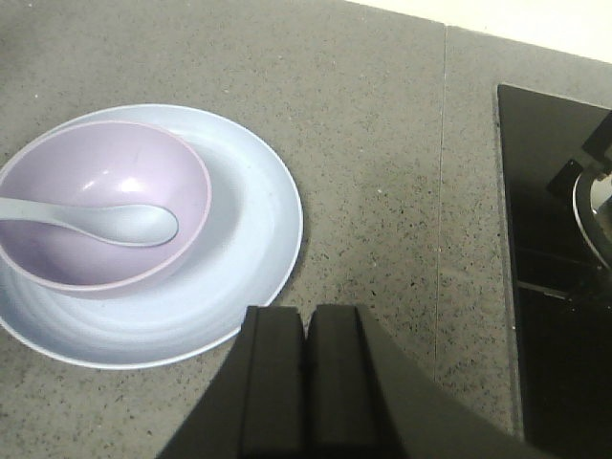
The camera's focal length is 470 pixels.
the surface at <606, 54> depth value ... 0.589 metres.
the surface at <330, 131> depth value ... 0.455 metres.
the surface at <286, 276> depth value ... 0.322 metres.
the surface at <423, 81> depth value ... 0.522 metres.
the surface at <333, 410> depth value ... 0.079 metres.
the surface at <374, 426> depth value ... 0.077 metres.
